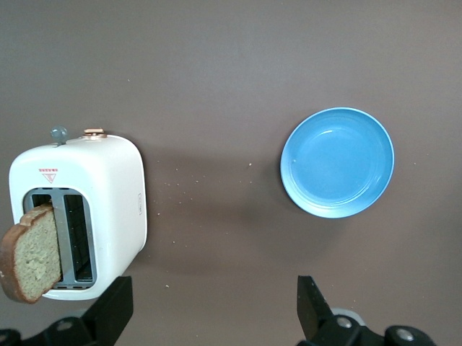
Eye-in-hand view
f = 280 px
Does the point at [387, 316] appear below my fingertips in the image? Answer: yes
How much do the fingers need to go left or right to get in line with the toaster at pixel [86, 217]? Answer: left by 18.6 cm
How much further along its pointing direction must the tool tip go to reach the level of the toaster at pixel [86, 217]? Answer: 20.6 cm
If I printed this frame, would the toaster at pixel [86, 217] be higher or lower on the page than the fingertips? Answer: higher
